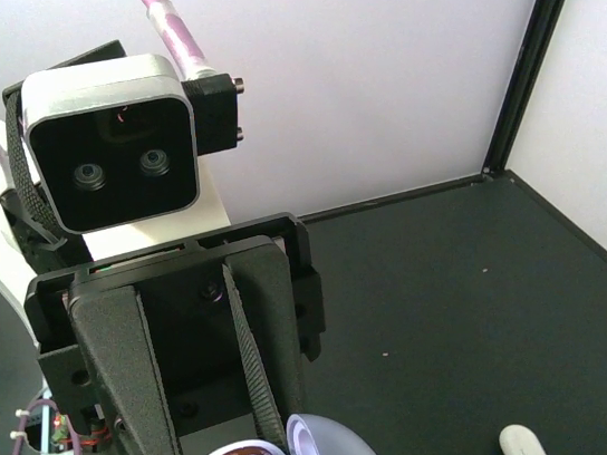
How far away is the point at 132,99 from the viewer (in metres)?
0.121

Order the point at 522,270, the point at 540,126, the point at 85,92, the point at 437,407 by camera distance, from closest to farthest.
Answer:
the point at 85,92 < the point at 437,407 < the point at 522,270 < the point at 540,126

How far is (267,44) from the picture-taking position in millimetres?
683

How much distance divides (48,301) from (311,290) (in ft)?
0.303

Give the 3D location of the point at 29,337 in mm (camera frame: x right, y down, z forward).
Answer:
(-385, 154, 639)

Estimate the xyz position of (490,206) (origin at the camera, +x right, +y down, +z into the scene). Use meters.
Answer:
(0.322, -0.036, 0.875)

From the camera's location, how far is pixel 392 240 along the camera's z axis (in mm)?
809

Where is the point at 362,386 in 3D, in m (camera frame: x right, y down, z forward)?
(0.072, 0.198, 0.608)

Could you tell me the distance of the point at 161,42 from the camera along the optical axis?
0.627 metres

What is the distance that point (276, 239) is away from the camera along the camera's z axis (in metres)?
0.174

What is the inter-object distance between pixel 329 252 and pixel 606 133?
0.449 meters

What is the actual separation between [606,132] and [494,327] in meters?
0.349

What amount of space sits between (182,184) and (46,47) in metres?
0.567

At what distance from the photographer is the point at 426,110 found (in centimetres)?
86.7

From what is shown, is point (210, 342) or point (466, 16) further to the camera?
point (466, 16)

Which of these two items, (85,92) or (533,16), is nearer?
(85,92)

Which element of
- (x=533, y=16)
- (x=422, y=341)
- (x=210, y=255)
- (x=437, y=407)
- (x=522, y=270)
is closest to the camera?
(x=210, y=255)

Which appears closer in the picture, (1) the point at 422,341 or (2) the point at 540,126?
(1) the point at 422,341

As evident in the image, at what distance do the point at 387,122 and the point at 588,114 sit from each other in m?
0.301

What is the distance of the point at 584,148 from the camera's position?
813 millimetres

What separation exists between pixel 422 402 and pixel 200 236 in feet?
1.649

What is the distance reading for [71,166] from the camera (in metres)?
0.124

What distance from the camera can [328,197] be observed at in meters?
0.916
